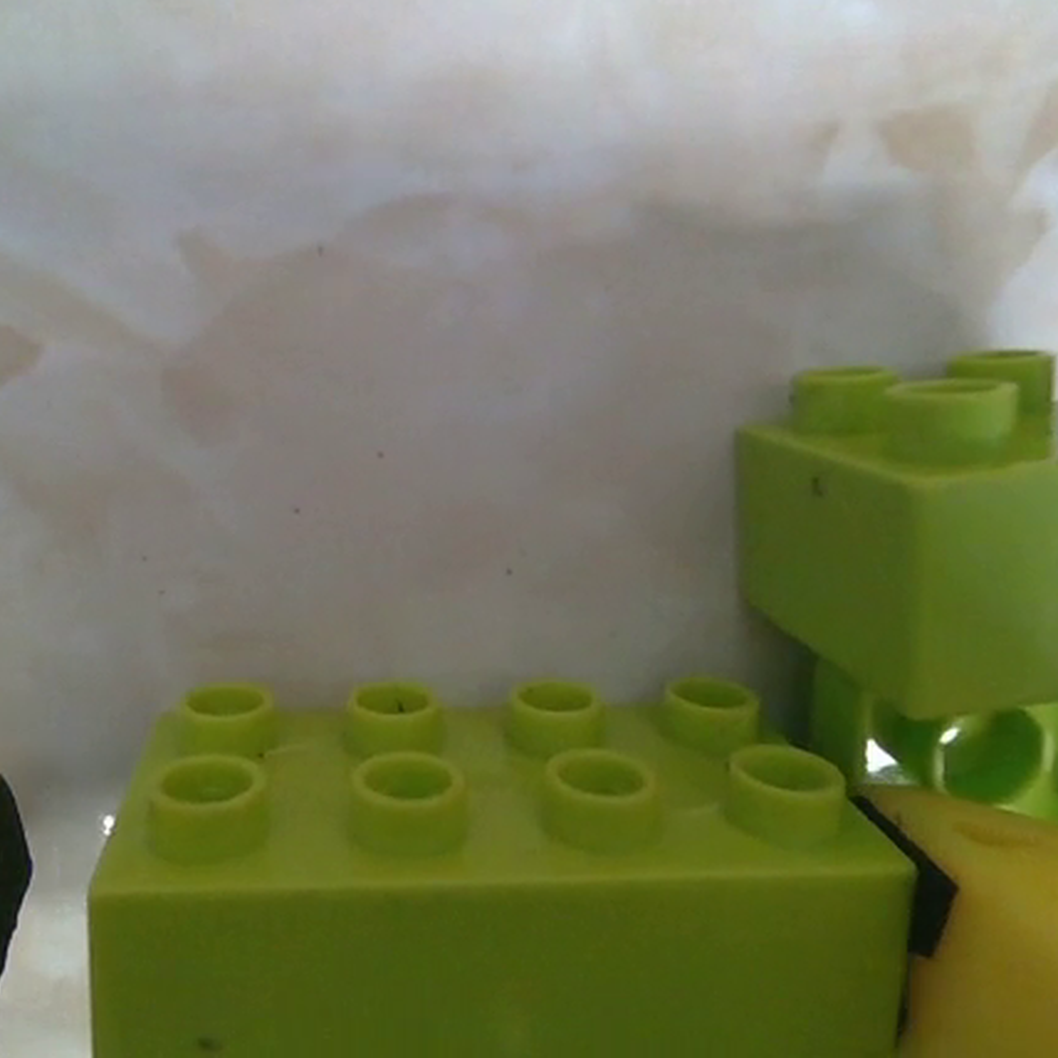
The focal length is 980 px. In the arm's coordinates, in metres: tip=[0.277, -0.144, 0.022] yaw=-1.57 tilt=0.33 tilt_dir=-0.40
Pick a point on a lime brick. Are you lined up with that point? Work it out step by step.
Lime brick: at (498, 896)
Going straight down, the gripper lands at: (424, 827)
Error right in the picture ≈ 0.003 m
Error up in the picture ≈ 0.007 m, after correcting for the viewing angle (in raw pixels, the point is below the landing spot)
Picture right, in the arm's axes = (cos(yaw), sin(yaw)) = (cos(-1.57), sin(-1.57)) = (0.001, -1.000)
Picture up, in the arm's axes = (-sin(yaw), cos(yaw)) = (1.000, 0.001)
Move = error right * picture right + error up * picture up = 0.003 * (0.001, -1.000) + 0.007 * (1.000, 0.001) = (0.007, -0.003) m
Target = tip + move = (0.277, -0.144) + (0.007, -0.003) = (0.284, -0.147) m
Distance to move = sqrt(0.007^2 + (-0.003)^2) = 0.008 m
Lined up (within 0.02 m)? 0.008 < 0.02, so yes
